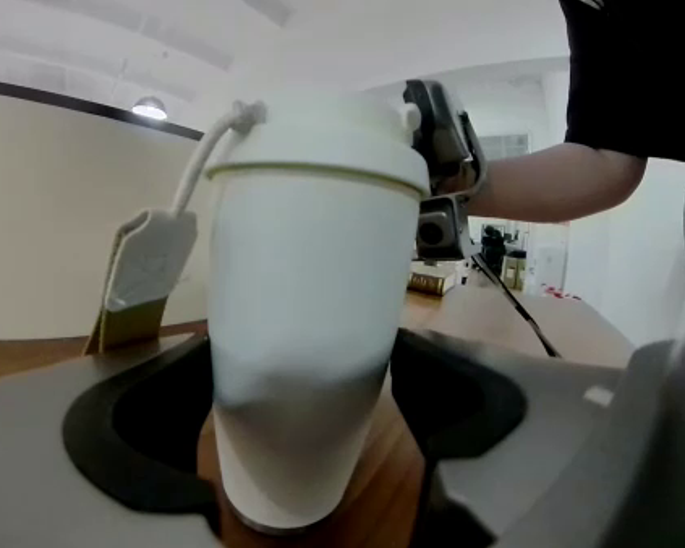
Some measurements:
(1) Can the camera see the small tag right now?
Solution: yep
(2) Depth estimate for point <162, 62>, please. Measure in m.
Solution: approx. 2.41 m
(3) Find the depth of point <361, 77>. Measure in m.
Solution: approx. 1.98 m
